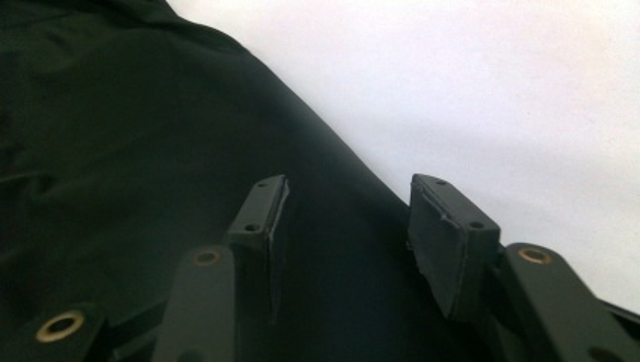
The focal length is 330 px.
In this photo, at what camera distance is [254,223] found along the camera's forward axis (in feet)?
0.25

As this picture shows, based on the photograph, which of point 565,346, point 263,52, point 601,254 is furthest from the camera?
point 263,52

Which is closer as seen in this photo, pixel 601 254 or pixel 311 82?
pixel 601 254

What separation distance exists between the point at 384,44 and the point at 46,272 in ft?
0.73

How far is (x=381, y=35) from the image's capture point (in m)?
0.22

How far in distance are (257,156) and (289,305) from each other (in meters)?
0.09

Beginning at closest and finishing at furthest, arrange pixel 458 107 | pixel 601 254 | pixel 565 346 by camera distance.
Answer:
pixel 565 346, pixel 601 254, pixel 458 107

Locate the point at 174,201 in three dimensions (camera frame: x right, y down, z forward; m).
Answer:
(-0.075, 0.011, 0.169)

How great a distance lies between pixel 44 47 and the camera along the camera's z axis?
258 millimetres

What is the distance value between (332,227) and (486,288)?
3.03 inches

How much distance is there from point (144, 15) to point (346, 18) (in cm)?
16.3

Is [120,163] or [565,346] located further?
[120,163]

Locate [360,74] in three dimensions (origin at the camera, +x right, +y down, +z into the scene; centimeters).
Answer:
(2.5, -6.5, 20.1)

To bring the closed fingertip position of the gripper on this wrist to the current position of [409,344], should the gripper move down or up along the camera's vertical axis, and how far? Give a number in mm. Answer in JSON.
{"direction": "down", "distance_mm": 42}

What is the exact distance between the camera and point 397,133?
0.17 metres

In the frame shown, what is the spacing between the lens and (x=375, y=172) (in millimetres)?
162

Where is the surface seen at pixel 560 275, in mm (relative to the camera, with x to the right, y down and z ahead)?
(44, 17, 60)

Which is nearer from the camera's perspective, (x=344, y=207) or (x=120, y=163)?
(x=344, y=207)

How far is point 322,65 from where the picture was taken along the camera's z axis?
0.21 metres

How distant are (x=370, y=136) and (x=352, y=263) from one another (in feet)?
0.25

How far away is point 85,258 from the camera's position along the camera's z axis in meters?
0.15

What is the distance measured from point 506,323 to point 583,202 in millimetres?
111

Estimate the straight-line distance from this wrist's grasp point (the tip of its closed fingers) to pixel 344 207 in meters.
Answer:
0.04

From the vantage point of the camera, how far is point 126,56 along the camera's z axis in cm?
23.6

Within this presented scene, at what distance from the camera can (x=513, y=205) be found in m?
0.14

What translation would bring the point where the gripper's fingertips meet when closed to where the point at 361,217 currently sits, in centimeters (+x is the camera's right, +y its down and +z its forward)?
(0.9, 0.9, 2.8)

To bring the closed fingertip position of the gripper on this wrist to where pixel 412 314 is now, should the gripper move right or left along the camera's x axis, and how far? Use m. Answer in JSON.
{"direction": "right", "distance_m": 0.020}
